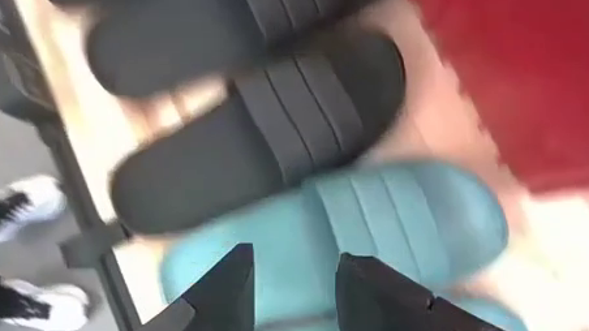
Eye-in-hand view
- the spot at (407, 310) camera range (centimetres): 6.9
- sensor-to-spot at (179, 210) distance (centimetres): 32.5
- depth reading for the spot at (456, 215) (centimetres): 31.8
